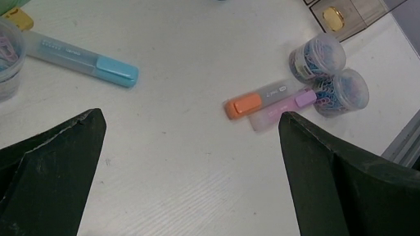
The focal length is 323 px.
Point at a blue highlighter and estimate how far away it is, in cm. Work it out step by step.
Pixel: (81, 57)
Endpoints: (76, 71), (83, 49)
Apparent size = √((83 - 76)² + (71 - 49)²) = 23 px
Real size ≈ 2.3 cm
Depth = focal length × real size / apparent size = 323 × 2.3 / 23 = 32.3 cm
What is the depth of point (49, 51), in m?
0.309
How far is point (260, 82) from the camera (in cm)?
43.7
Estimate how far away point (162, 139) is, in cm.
34.4
